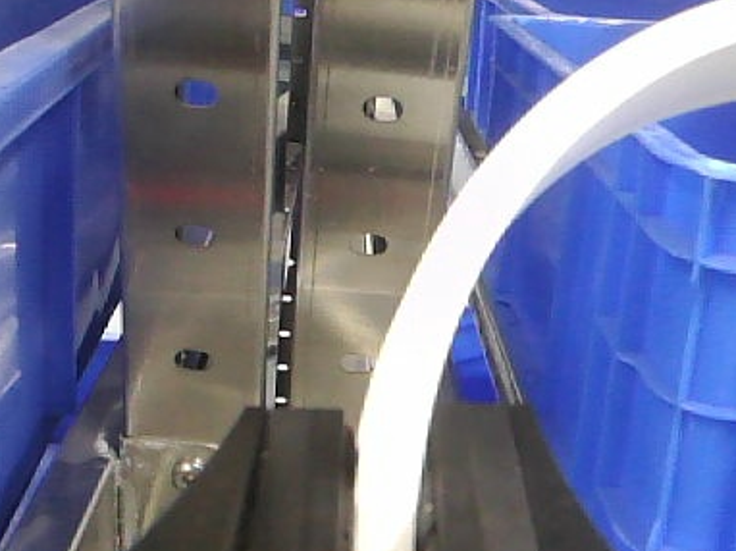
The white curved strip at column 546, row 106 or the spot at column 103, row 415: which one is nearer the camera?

white curved strip at column 546, row 106

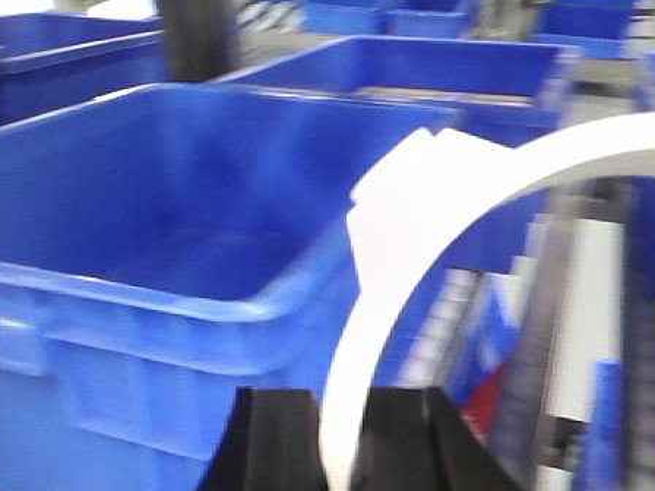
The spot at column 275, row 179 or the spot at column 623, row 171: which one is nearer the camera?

spot at column 623, row 171

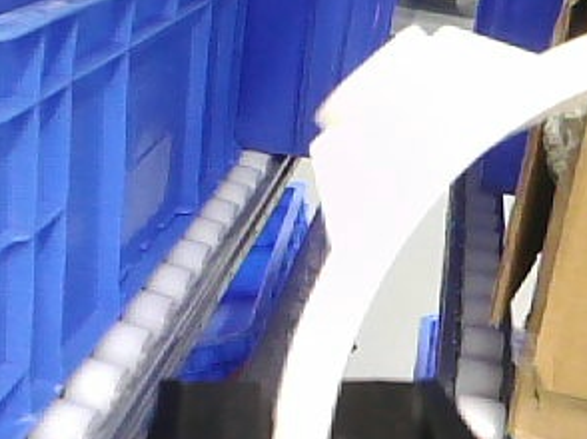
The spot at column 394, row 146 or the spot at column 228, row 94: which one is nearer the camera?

spot at column 394, row 146

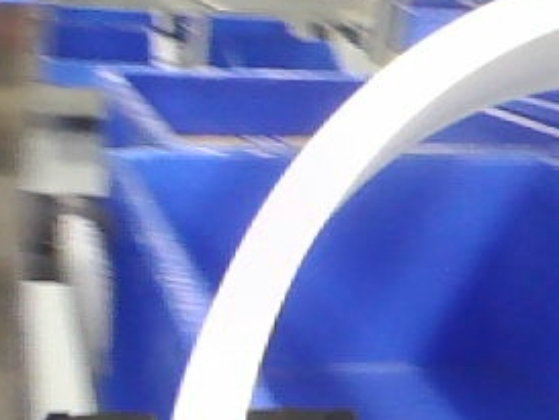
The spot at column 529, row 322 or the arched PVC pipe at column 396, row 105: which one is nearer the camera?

arched PVC pipe at column 396, row 105

